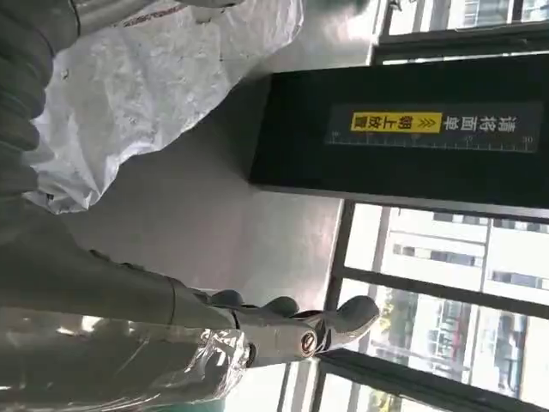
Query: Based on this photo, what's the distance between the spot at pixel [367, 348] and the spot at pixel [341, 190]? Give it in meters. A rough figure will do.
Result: About 2.25m
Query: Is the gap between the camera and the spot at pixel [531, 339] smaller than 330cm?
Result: Yes
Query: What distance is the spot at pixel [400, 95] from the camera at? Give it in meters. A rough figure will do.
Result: About 0.36m
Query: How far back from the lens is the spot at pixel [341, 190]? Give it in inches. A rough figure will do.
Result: About 15in
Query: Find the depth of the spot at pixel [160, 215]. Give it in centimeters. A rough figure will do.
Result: About 33cm
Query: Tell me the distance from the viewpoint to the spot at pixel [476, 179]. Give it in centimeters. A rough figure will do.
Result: About 32cm
